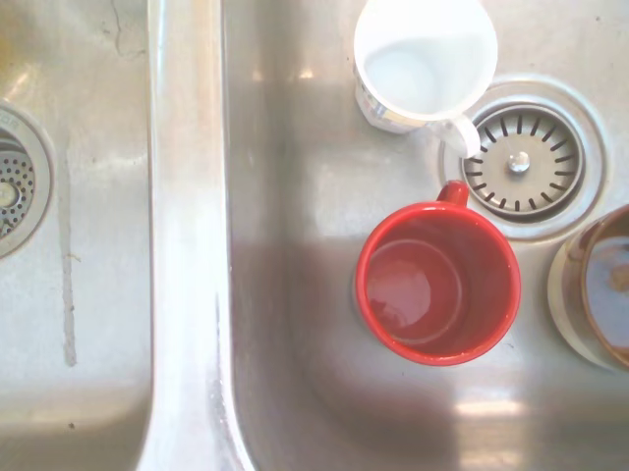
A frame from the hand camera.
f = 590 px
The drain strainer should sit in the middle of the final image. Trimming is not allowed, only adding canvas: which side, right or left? right
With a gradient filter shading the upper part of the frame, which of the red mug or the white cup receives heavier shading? the white cup
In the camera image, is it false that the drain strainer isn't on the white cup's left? no
